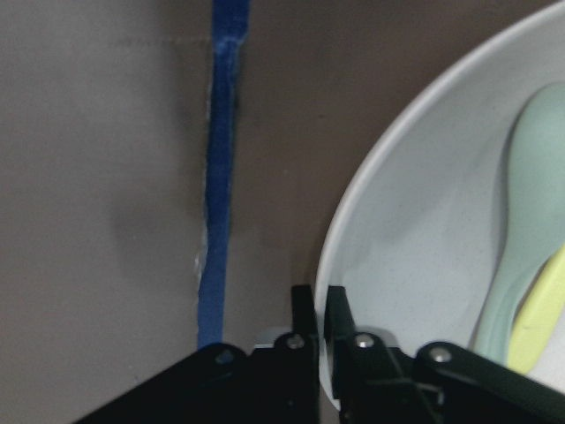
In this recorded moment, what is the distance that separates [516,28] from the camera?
12.4 centimetres

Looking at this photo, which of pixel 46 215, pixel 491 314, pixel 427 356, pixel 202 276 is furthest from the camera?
pixel 491 314

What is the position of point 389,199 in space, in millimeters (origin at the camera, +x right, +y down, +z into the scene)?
(35, -4, 146)

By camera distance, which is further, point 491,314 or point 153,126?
point 491,314

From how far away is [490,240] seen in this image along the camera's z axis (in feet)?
0.547

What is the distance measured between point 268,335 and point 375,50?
0.096 m

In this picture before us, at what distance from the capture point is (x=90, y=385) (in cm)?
16.9

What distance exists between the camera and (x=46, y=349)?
156 millimetres

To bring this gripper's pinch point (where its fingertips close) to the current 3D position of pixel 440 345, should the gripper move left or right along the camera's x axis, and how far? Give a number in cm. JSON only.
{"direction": "right", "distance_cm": 2.8}

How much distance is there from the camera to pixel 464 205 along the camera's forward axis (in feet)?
0.511

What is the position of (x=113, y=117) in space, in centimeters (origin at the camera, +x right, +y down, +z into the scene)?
(-5.2, -2.7, 12.1)

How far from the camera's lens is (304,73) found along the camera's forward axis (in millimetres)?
127

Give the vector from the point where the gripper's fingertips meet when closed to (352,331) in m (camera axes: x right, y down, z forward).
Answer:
(0.007, -0.003, -0.039)

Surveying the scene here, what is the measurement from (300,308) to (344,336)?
0.065 feet

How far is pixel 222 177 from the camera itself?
138mm

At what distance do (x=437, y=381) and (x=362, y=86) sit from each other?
0.291 feet

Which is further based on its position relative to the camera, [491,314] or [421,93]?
[491,314]

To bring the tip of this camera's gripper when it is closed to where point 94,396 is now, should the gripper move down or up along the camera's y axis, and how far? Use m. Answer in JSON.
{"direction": "down", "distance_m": 0.039}

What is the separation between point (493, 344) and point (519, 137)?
101 millimetres

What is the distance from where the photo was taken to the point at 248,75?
12.4 centimetres

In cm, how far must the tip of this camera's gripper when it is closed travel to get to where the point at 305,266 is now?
1.8

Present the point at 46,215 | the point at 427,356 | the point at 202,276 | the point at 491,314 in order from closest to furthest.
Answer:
the point at 427,356
the point at 46,215
the point at 202,276
the point at 491,314

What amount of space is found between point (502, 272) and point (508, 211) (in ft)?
0.099

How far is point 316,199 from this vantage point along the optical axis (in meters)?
0.150

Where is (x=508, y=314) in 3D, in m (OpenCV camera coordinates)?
(0.098, 0.046, 0.184)

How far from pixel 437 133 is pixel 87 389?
6.65 inches

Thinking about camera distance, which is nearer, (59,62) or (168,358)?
(59,62)
